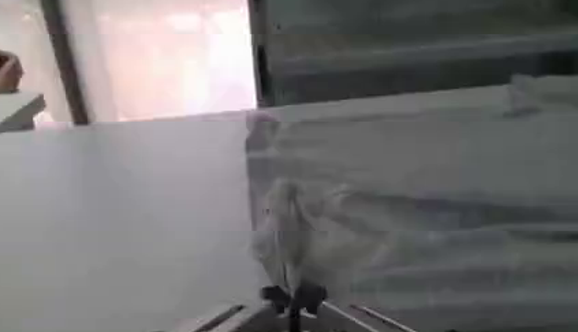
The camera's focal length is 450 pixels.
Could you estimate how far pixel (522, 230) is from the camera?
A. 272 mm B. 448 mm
A

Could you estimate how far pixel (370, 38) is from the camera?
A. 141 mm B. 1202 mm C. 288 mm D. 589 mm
B

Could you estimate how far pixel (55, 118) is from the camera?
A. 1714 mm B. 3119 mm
A

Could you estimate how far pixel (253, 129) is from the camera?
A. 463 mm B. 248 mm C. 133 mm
A

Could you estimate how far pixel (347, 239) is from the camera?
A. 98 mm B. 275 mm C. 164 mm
B

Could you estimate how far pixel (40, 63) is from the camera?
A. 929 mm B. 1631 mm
B

